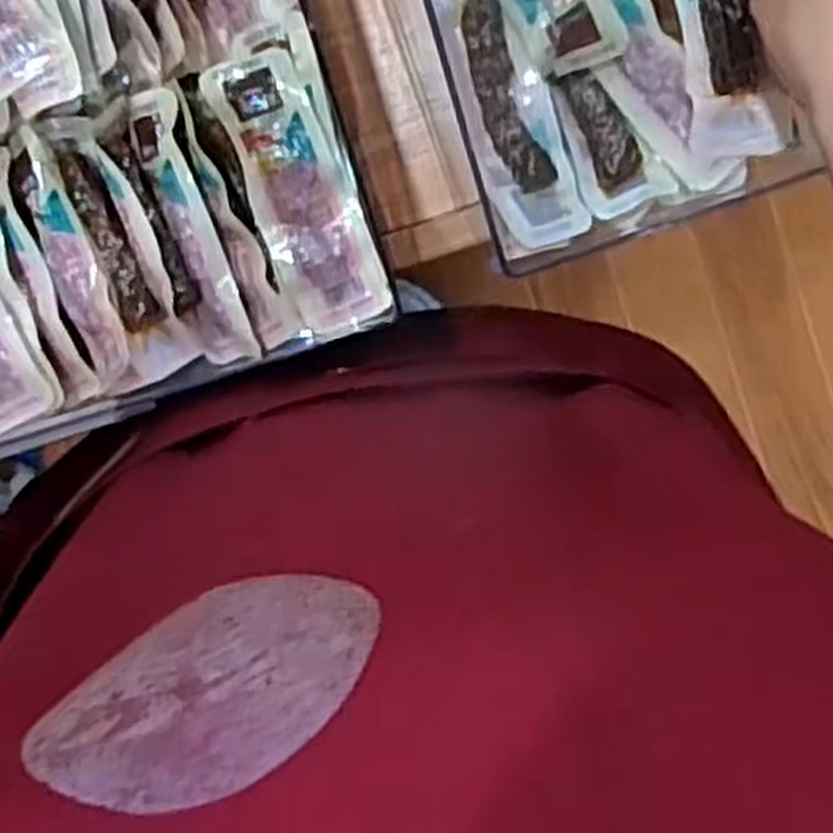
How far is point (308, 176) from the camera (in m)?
0.43
